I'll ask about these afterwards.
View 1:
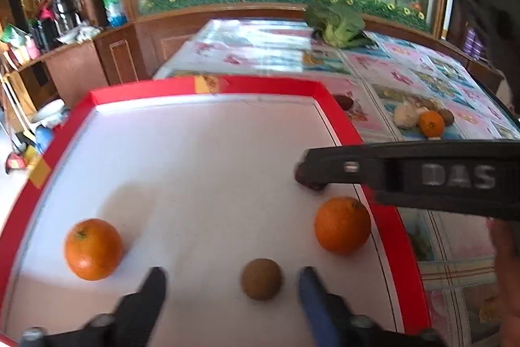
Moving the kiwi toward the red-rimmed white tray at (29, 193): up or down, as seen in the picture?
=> up
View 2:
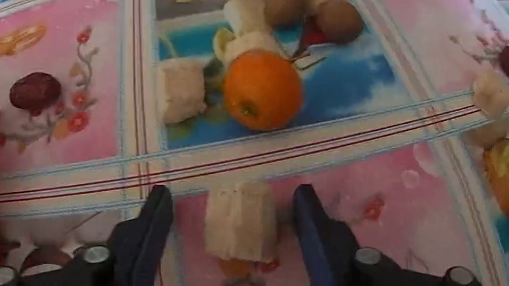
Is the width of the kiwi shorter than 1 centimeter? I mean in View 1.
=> no
